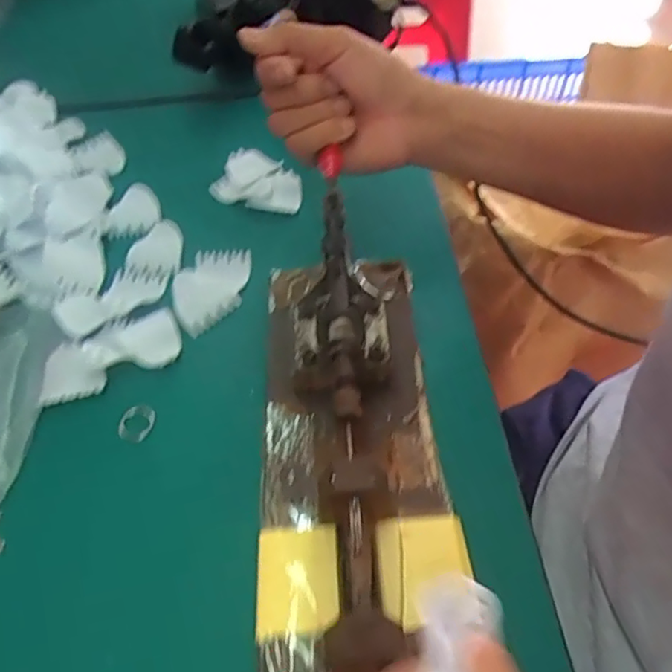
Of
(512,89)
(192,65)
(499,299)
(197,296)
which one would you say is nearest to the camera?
(197,296)

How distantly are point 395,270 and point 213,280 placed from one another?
129mm

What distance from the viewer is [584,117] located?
1.314ft

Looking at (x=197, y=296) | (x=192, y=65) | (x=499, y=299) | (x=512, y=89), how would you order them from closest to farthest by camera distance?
(x=197, y=296) < (x=192, y=65) < (x=499, y=299) < (x=512, y=89)

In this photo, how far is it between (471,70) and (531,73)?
126 millimetres

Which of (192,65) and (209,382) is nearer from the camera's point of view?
(209,382)

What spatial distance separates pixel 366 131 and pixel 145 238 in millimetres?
185

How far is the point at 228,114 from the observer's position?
58.0cm

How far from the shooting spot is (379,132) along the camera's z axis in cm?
37.0

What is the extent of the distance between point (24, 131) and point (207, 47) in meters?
0.168

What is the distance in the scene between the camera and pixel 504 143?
0.393 meters

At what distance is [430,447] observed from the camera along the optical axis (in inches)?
13.28

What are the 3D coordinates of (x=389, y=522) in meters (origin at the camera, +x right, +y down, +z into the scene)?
(0.029, 0.099, 0.310)

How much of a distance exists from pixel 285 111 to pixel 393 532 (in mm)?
262

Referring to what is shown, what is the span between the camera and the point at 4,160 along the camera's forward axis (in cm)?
46.9

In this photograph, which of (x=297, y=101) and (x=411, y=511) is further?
(x=297, y=101)

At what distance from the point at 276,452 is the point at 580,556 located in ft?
0.690

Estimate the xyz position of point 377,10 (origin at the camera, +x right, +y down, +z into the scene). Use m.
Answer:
(0.039, -0.307, 0.552)

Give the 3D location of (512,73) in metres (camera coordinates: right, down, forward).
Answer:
(0.370, -0.550, 1.225)

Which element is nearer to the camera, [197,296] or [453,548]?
[453,548]

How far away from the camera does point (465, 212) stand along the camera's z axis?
2.022 ft

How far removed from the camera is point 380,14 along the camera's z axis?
0.557 meters

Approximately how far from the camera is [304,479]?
1.072 ft
